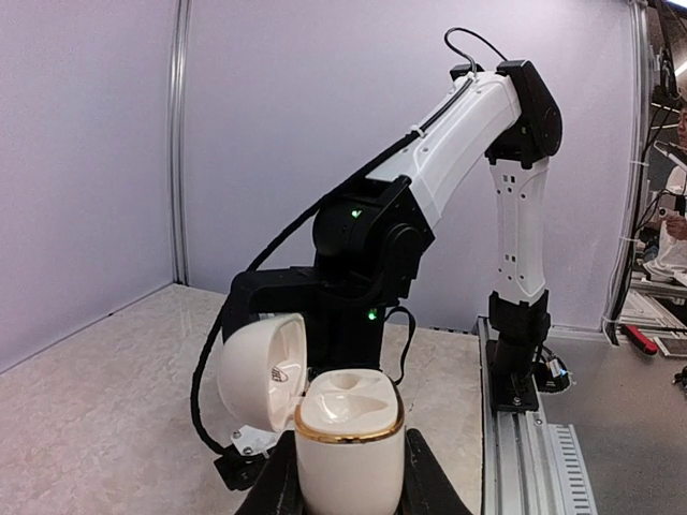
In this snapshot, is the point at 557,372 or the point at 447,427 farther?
the point at 557,372

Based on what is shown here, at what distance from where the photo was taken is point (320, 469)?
6.3cm

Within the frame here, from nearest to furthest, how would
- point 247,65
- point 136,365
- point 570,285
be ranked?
point 136,365 < point 570,285 < point 247,65

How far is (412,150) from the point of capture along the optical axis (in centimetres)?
28.8

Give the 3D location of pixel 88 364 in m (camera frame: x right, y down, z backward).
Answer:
(-0.413, 0.171, -0.499)

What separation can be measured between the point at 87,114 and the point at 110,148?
9.5 centimetres

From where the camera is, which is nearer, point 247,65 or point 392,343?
point 392,343

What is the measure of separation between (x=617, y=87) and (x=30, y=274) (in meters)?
1.15

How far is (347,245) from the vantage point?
26.1cm

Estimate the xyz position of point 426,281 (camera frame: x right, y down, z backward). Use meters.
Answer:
(0.169, 0.048, -0.770)

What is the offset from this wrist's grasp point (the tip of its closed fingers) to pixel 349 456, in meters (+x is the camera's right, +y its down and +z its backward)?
(0.000, -0.016, 0.033)

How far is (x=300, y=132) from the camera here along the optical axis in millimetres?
763

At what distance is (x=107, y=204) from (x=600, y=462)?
3.095 feet

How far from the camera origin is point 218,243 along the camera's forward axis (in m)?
0.89

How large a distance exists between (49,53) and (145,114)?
0.29 m

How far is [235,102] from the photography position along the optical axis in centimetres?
78.5

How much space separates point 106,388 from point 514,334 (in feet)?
1.93

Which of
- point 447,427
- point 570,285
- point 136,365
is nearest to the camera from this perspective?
point 447,427

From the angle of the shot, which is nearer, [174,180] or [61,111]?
[61,111]

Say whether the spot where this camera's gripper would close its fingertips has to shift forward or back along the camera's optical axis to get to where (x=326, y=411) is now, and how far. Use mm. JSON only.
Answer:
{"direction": "back", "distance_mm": 26}

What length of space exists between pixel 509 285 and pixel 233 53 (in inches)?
29.46

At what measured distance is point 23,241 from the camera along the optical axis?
19.27 inches

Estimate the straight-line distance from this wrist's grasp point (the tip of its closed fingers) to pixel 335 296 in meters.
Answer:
0.16

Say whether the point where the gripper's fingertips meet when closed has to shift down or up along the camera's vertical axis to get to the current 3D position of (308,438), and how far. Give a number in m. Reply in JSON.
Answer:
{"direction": "up", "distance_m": 0.018}

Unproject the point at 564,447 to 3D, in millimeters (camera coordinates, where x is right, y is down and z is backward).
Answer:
(271, 234, -374)

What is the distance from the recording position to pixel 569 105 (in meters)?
0.59

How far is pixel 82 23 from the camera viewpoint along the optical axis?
19.82 inches
